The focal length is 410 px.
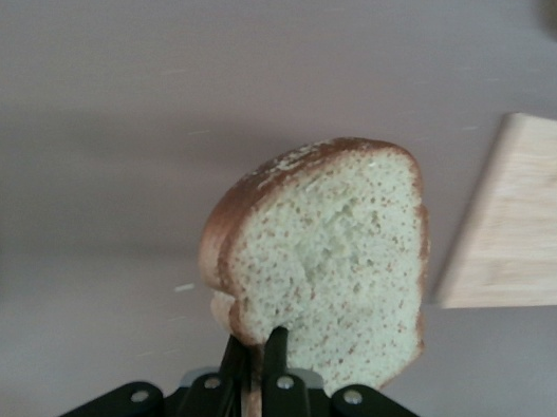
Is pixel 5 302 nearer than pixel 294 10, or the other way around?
pixel 294 10

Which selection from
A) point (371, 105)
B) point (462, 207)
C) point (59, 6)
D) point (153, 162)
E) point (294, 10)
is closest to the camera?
point (59, 6)

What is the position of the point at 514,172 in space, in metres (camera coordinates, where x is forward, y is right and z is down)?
(0.429, 0.253, -0.039)

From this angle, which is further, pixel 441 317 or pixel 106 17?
pixel 441 317

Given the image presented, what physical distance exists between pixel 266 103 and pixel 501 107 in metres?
0.245

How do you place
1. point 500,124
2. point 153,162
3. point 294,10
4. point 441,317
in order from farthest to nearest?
point 441,317 > point 500,124 > point 153,162 > point 294,10

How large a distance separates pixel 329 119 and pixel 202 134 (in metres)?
0.111

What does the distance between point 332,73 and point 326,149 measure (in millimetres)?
214

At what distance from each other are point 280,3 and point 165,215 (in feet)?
0.646

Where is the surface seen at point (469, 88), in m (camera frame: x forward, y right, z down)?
(0.385, 0.184, -0.116)

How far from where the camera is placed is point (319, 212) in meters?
0.150

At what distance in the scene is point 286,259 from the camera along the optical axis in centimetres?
14.6

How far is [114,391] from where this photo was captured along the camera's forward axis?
0.370 feet

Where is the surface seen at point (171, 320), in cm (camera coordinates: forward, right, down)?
(40.5, -10.5, 11.0)

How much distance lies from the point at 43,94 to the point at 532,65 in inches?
17.08

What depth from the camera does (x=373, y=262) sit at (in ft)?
0.566

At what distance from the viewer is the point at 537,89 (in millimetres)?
407

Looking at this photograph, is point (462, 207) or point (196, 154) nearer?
point (196, 154)

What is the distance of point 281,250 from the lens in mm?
143

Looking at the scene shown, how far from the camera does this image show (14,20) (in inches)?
10.63

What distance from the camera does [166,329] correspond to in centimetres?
40.8

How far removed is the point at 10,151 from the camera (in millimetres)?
303

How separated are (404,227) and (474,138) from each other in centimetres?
28.8
